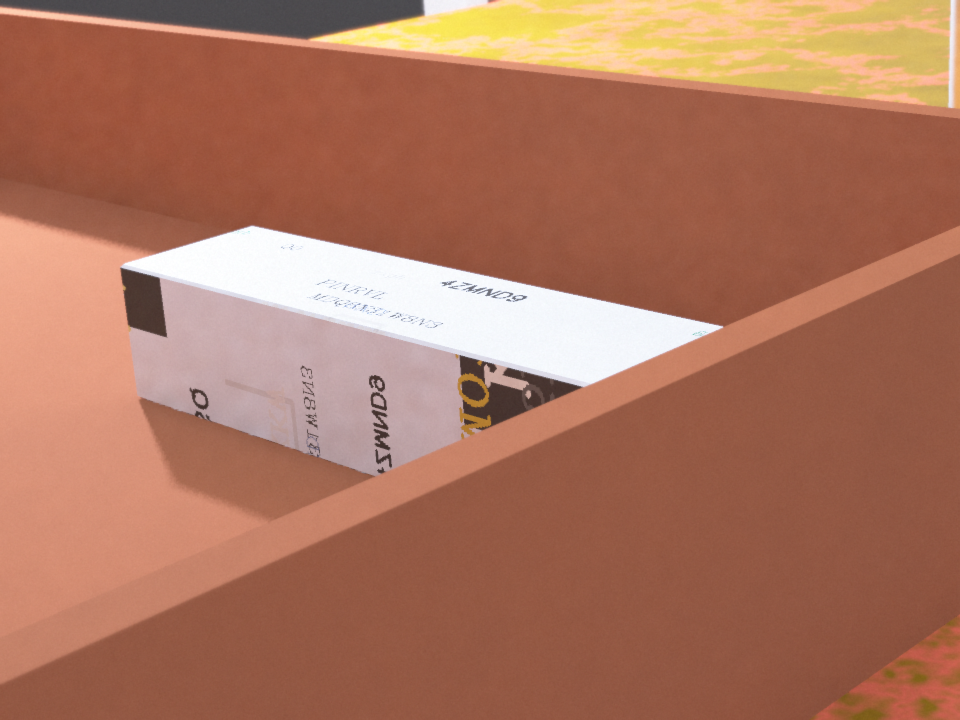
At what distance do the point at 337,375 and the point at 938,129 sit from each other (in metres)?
0.159

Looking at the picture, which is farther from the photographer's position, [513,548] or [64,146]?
[64,146]

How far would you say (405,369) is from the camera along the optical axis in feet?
1.344

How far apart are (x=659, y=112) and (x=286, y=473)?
151 millimetres

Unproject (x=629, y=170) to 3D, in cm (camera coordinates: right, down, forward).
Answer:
(4.3, -5.4, 51.3)

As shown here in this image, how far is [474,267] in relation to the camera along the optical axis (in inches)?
22.51

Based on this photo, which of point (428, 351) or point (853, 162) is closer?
point (428, 351)

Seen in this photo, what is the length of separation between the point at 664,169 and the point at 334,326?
127 mm

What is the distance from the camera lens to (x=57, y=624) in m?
0.208

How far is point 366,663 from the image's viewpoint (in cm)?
23.6

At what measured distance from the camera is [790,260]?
0.481 meters

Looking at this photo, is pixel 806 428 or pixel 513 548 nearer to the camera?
pixel 513 548

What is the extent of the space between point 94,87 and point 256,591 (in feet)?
1.687

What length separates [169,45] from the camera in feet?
2.154

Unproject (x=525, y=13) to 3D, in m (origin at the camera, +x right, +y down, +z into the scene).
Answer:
(0.029, -0.223, 1.149)

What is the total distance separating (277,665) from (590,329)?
0.191 meters

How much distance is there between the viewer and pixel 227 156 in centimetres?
65.0

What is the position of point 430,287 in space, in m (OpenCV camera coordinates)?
(-0.012, -0.018, 0.442)

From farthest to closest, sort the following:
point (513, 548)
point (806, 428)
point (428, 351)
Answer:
point (428, 351) → point (806, 428) → point (513, 548)

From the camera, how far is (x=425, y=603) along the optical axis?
242mm

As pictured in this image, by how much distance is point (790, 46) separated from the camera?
0.972 meters

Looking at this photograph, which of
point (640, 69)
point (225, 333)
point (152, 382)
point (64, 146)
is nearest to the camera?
point (225, 333)
